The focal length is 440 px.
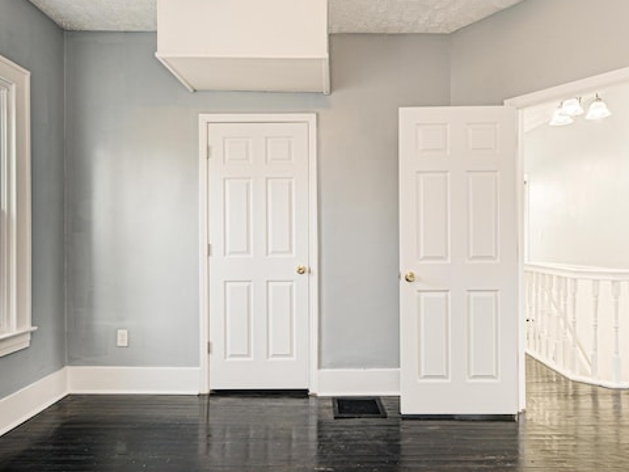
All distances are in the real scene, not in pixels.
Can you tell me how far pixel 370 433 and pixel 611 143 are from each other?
164 inches

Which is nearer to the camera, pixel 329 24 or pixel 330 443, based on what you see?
pixel 330 443

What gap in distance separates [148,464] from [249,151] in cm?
213

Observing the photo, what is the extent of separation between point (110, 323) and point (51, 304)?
414mm

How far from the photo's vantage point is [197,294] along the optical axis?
3325 mm

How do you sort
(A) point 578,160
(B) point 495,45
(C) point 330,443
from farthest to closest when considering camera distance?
(A) point 578,160
(B) point 495,45
(C) point 330,443

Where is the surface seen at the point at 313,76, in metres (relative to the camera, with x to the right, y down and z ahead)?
(0.00, -1.06, 2.94)

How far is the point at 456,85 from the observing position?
325 cm

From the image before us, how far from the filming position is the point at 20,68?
2.82 m

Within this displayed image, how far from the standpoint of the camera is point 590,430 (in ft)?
8.54

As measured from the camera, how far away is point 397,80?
3.29 meters

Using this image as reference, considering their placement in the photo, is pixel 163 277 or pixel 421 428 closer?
pixel 421 428

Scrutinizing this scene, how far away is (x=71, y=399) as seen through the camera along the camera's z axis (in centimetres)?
321

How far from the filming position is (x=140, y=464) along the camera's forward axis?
7.52 ft

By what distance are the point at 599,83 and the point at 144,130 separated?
9.98 feet

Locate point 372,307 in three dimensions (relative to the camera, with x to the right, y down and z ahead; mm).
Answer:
(444, 543, 3304)

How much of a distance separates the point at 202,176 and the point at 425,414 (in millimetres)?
2299

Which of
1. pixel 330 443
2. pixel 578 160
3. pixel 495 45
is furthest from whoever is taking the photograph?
pixel 578 160

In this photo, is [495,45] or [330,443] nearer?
[330,443]

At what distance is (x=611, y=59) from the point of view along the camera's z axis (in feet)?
8.00

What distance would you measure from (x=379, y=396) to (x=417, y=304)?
2.77ft

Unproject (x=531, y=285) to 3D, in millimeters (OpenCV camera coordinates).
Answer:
(2164, 491, 4303)

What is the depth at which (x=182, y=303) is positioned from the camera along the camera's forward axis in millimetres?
3329
